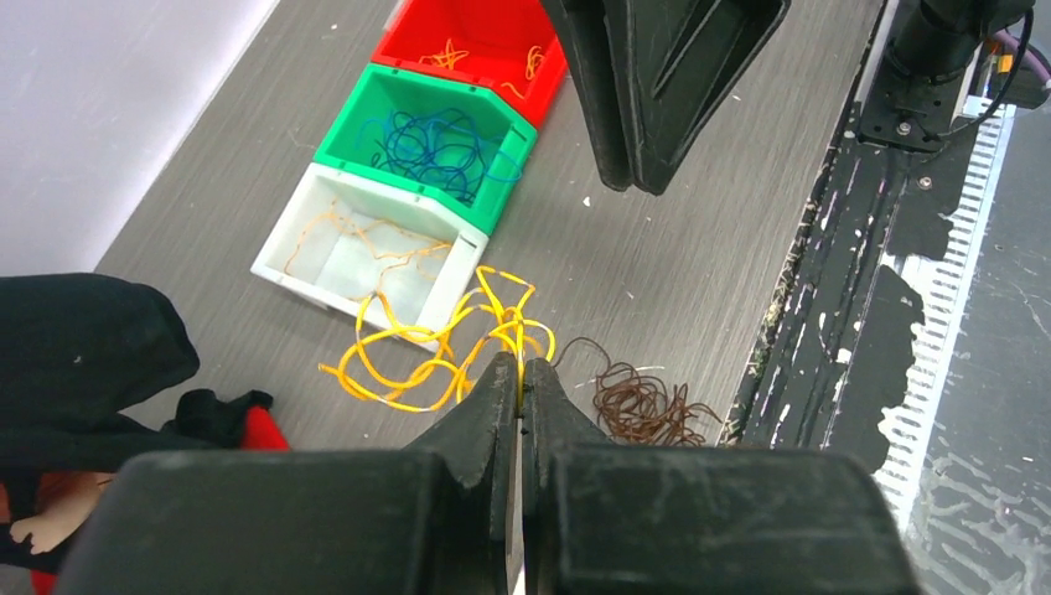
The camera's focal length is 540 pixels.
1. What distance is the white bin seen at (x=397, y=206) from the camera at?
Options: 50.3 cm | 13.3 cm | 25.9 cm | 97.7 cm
50.3 cm
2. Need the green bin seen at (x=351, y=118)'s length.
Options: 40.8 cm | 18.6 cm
18.6 cm
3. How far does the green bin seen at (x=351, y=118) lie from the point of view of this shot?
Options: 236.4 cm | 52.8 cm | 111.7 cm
52.8 cm
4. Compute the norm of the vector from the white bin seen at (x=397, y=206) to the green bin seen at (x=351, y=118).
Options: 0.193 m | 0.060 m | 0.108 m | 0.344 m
0.108 m
